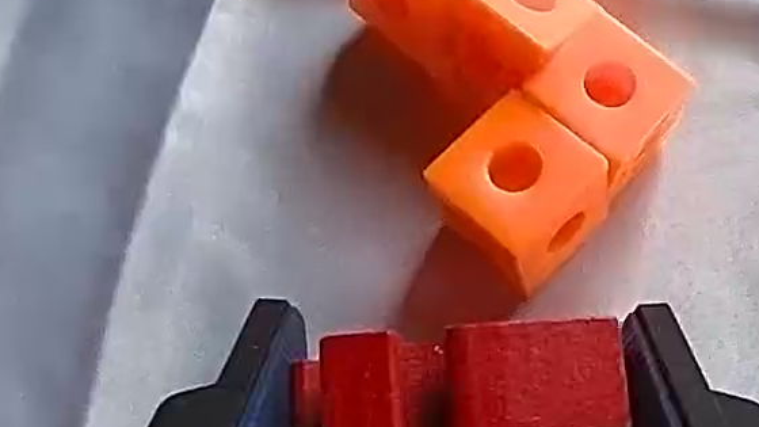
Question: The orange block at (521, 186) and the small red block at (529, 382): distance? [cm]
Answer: 3.4 cm

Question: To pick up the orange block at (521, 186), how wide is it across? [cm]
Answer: 2.5 cm

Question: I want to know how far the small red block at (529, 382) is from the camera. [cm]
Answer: 9.7 cm

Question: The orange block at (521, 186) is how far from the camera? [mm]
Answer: 123 mm

